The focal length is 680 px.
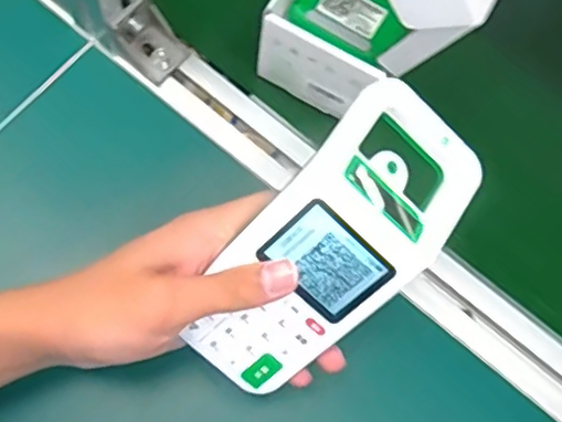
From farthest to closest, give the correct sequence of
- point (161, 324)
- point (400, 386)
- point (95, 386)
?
point (400, 386) > point (95, 386) > point (161, 324)

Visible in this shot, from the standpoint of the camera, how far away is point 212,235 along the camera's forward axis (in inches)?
13.18

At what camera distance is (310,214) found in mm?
320

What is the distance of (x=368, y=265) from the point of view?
1.081ft

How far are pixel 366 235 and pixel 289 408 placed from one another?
0.721 feet

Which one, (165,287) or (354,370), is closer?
(165,287)

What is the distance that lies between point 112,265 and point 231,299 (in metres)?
0.06

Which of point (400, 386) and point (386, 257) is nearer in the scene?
point (386, 257)

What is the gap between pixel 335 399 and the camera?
0.50 metres

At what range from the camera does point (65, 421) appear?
44.3cm

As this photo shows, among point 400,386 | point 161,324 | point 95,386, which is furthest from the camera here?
point 400,386

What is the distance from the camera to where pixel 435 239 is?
1.100 ft

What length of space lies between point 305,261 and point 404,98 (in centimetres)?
9.6

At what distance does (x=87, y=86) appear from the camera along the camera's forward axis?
0.47 metres

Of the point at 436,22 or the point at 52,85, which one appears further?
the point at 52,85

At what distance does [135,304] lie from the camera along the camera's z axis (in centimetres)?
31.0

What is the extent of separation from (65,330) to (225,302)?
0.254 ft

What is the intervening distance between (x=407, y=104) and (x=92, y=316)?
18.7 centimetres

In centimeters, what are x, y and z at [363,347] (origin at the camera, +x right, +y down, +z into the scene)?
(6.1, 10.0, 50.1)

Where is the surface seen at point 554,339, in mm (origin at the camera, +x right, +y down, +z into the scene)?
(182, 86, 458)

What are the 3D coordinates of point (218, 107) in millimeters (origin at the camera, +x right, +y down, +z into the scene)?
(-45, -73, 478)

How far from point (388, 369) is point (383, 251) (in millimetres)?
203

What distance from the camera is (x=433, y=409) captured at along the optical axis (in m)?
0.50
